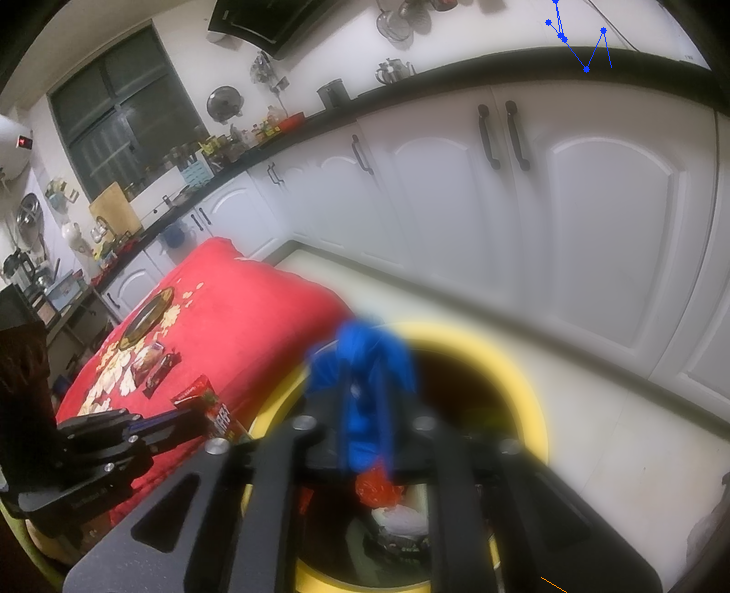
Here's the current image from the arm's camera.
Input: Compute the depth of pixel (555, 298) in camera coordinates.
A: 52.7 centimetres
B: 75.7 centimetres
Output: A
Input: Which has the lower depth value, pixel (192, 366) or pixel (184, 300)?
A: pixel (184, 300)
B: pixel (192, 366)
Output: B
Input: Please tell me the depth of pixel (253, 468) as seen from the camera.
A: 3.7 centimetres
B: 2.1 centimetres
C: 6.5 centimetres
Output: C
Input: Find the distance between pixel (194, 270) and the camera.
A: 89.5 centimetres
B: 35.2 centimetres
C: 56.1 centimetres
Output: C
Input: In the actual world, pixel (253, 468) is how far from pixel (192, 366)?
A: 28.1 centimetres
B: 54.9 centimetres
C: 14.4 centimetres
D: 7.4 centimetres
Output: A
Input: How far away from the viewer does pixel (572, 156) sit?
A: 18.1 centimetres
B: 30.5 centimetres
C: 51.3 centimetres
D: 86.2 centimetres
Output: B
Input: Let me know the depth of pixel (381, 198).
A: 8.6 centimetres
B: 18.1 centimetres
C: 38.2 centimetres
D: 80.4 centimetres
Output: D
